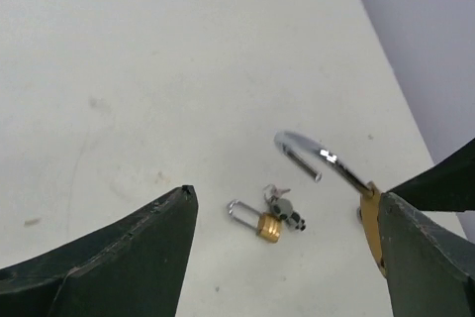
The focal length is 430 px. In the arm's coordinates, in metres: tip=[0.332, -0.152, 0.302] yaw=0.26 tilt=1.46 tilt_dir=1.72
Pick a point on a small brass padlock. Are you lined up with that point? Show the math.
Small brass padlock: pixel (268, 228)
Going straight down, the gripper lands at: (42, 305)
Gap right in the image ~ 0.211 m
Gap up in the image ~ 0.113 m
Image right, in the arm's axes = (cos(yaw), sin(yaw)) = (cos(0.26), sin(0.26)) = (0.966, 0.257)
Image up, in the arm's axes = (-sin(yaw), cos(yaw)) = (-0.257, 0.966)
Move = gap right * image right + gap up * image up = 0.211 * (0.966, 0.257) + 0.113 * (-0.257, 0.966) = (0.175, 0.163) m
New position = tip + move = (0.332, -0.152) + (0.175, 0.163) = (0.507, 0.011) m
Length of the move = sqrt(0.175**2 + 0.163**2) = 0.239 m
Lined up (within 0.02 m)? 0.239 >= 0.02, so no
